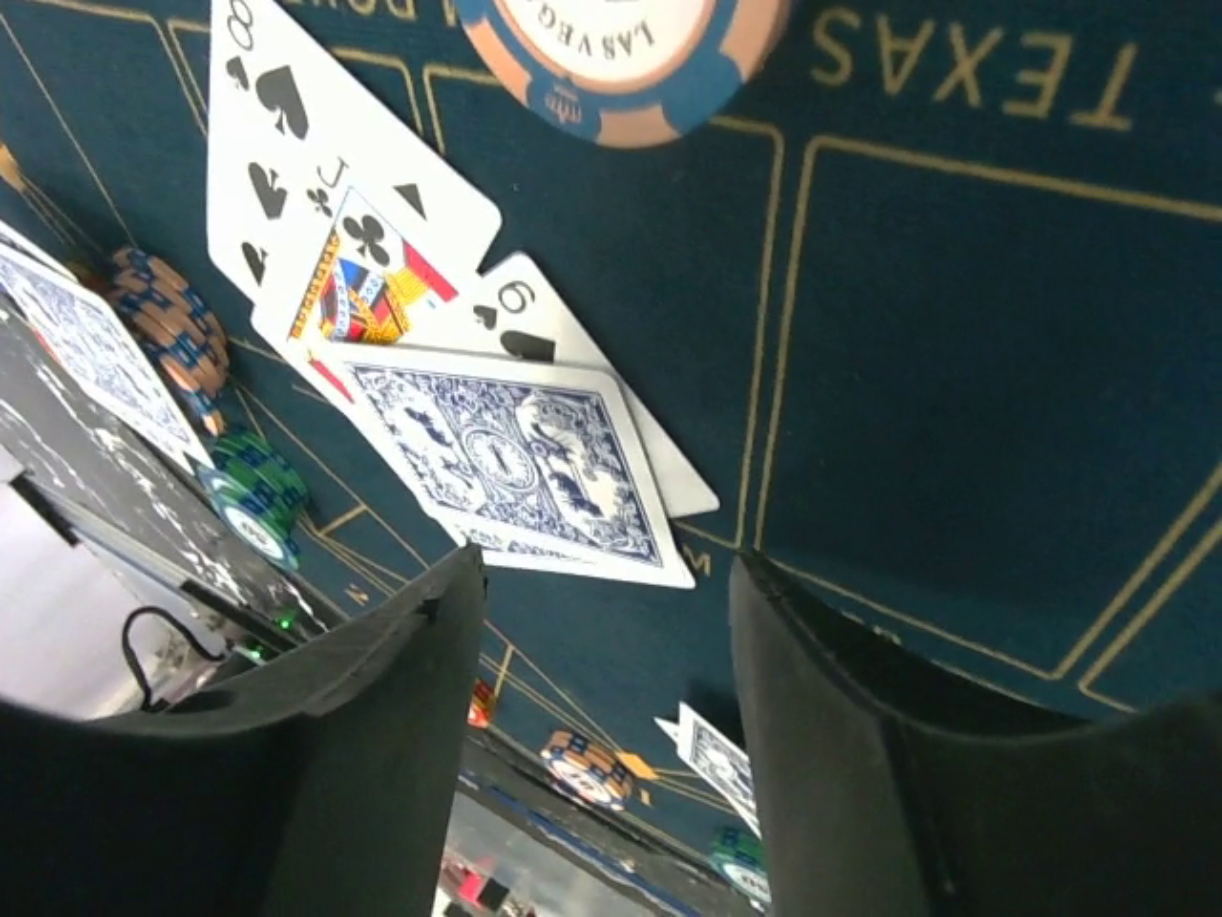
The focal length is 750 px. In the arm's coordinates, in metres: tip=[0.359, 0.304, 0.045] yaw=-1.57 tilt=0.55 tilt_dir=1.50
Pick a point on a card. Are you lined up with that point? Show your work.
Card: pixel (520, 447)
Going straight down, the gripper lands at: (653, 500)
Gap right in the picture ≈ -0.035 m
Gap up in the picture ≈ -0.002 m
Picture right, in the arm's axes = (cos(yaw), sin(yaw)) = (cos(-1.57), sin(-1.57)) = (0.001, -1.000)
Picture up, in the arm's axes = (-sin(yaw), cos(yaw)) = (1.000, 0.001)
Move = gap right × picture right + gap up × picture up = -0.035 × (0.001, -1.000) + (-0.002) × (1.000, 0.001) = (-0.002, 0.035) m
New position = tip + move = (0.359, 0.304) + (-0.002, 0.035) = (0.357, 0.339) m
Length of the move = √((-0.002)² + 0.035²) = 0.035 m
Lined up (within 0.02 m)? 0.035 ≥ 0.02, so no
